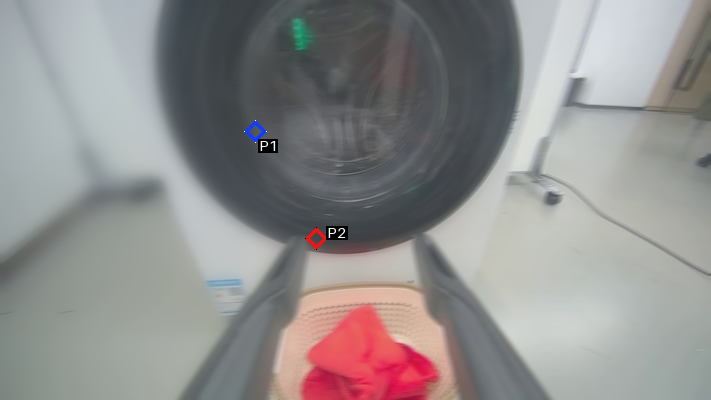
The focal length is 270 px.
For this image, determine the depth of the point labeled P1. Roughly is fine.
16 in
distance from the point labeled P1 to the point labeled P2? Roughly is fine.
8 in
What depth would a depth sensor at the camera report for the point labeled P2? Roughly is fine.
18 in
